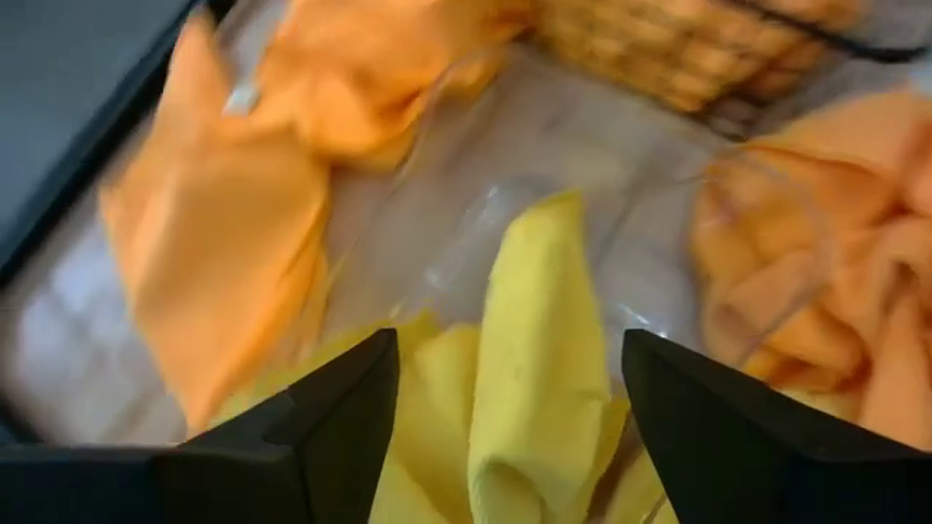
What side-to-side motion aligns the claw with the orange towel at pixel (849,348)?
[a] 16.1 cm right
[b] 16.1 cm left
[a] 16.1 cm right
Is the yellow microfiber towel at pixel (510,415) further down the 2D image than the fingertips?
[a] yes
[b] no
[a] yes
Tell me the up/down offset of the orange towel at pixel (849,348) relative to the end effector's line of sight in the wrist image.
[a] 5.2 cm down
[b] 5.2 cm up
[a] 5.2 cm down
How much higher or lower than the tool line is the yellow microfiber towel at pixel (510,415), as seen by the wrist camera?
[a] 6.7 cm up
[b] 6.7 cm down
[b] 6.7 cm down
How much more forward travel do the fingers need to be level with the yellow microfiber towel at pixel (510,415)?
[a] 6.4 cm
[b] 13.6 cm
[a] 6.4 cm
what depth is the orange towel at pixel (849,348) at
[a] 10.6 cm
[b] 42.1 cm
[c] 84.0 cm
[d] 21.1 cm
[d] 21.1 cm
